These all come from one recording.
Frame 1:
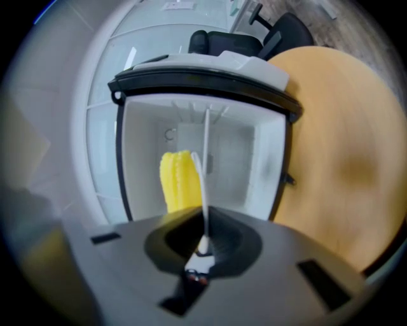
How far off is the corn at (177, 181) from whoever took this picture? about 111 millimeters
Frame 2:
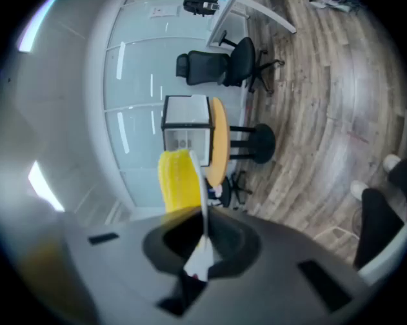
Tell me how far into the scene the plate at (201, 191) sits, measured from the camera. about 108 millimeters
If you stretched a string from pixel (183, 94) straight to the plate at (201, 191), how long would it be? about 1501 millimeters
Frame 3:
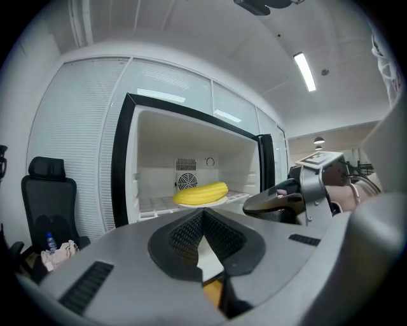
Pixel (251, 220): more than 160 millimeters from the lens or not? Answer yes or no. no
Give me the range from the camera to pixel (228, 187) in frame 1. about 436 millimeters
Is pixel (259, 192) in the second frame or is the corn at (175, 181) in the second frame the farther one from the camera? pixel (259, 192) in the second frame
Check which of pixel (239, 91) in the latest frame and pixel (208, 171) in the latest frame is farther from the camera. pixel (239, 91) in the latest frame
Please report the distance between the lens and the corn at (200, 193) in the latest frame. about 230 millimeters
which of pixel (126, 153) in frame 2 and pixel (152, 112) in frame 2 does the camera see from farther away pixel (126, 153) in frame 2
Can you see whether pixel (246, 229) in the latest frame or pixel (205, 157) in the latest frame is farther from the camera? pixel (205, 157) in the latest frame
